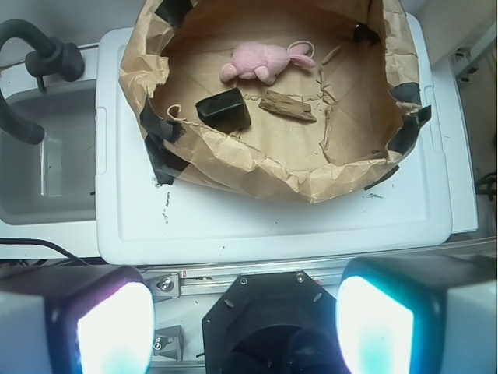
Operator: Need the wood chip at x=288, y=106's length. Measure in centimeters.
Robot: 6.3cm
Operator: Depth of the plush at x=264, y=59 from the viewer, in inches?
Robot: 10.7in
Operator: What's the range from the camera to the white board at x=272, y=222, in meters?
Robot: 0.292m
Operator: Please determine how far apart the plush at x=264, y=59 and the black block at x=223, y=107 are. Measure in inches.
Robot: 2.9in
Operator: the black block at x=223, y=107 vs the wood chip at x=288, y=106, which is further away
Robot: the wood chip
